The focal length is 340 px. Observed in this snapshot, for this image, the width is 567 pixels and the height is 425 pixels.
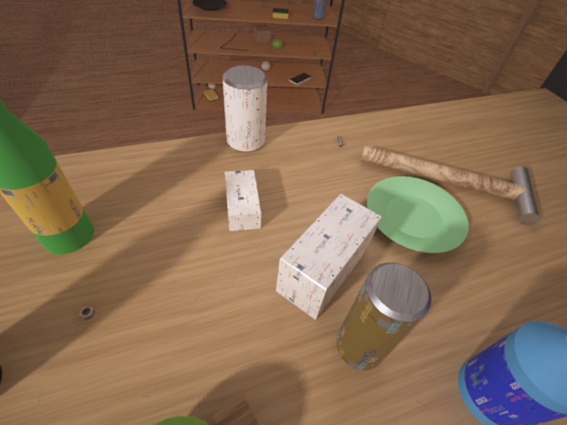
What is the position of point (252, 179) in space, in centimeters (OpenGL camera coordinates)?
(-4.4, 4.7, -48.2)

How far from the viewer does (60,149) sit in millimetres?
1867

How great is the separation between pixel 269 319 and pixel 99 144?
1916 mm

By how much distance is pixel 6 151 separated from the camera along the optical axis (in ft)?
1.013

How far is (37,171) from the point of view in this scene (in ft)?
1.093

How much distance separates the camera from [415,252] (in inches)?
18.21

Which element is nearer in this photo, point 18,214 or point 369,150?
point 18,214

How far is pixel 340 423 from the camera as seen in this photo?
323mm

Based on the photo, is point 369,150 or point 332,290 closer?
point 332,290

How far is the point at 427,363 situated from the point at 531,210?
29.8cm

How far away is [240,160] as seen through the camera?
0.559 meters

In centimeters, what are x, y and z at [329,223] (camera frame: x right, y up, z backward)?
(5.3, -1.3, -38.9)

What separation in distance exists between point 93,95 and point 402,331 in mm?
2530

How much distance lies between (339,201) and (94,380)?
1.055 ft

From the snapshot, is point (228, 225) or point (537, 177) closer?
point (228, 225)

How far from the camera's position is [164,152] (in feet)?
1.827

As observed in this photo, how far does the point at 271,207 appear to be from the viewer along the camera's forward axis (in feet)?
1.626
